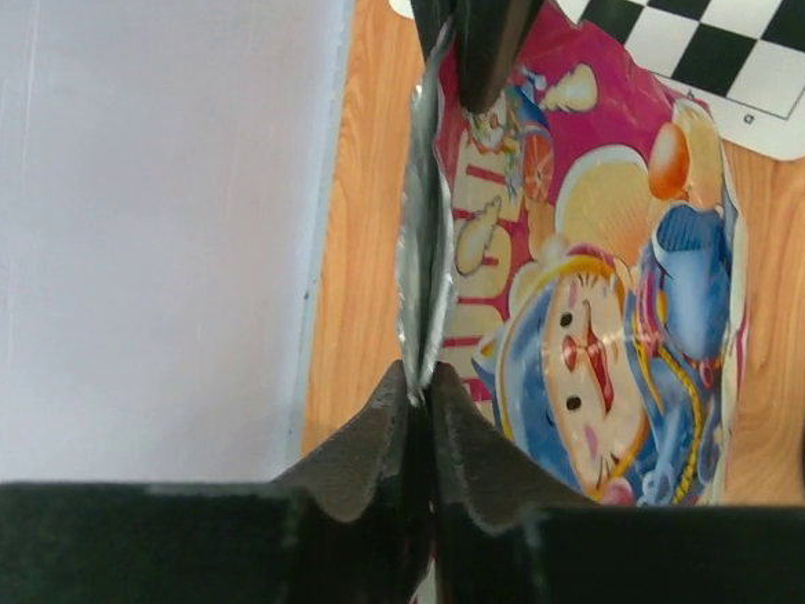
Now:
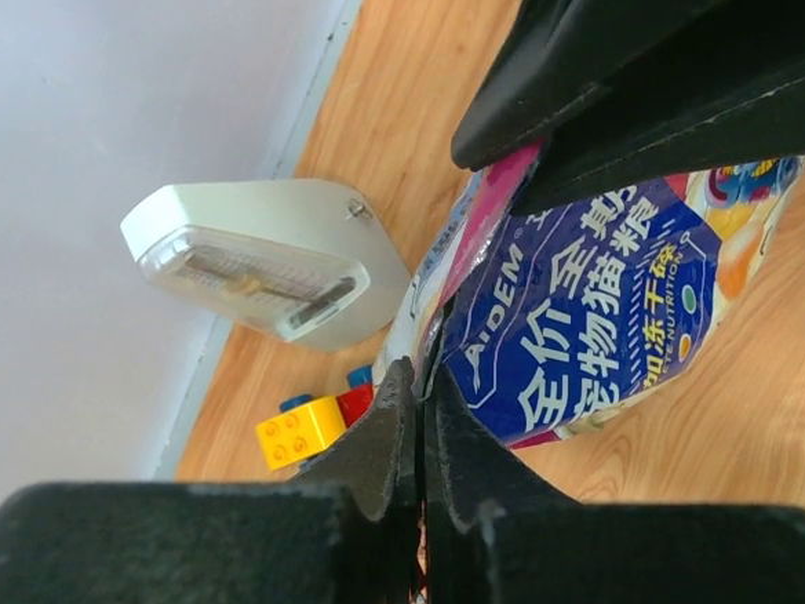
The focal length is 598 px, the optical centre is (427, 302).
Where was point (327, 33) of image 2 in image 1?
[302, 293]
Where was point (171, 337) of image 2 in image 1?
hidden
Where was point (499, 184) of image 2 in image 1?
moved
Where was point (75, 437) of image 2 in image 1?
out of view
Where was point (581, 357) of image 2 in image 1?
out of view
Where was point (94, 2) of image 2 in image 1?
[83, 411]
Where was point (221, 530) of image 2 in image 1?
on the gripper
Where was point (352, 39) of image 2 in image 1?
[321, 303]
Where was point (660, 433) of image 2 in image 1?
out of view
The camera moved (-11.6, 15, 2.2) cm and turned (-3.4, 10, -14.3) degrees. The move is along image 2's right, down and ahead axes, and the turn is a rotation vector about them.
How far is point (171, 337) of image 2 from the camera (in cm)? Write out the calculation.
Match in image 1: hidden, so can't triangulate
Depth by eye ≈ 48.8 cm
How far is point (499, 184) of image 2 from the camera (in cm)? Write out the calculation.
Match in image 1: it moved, so can't triangulate
Depth by eye ≈ 11.8 cm
